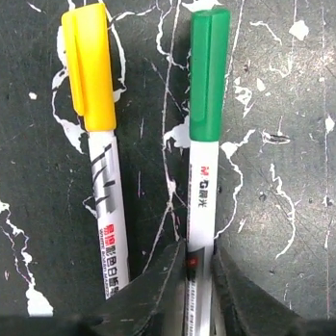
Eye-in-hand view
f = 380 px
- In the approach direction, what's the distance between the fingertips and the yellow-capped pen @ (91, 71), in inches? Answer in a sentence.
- Along where the gripper points, the separation between its tips and the yellow-capped pen @ (91, 71) is 1.3 inches.
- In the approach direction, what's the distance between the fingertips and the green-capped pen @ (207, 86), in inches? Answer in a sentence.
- Along where the gripper points, the separation between its tips and the green-capped pen @ (207, 86) is 0.8 inches.
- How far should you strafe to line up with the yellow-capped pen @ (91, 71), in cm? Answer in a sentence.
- Measured left/right from the fingertips, the yellow-capped pen @ (91, 71) sits 3.5 centimeters to the left.
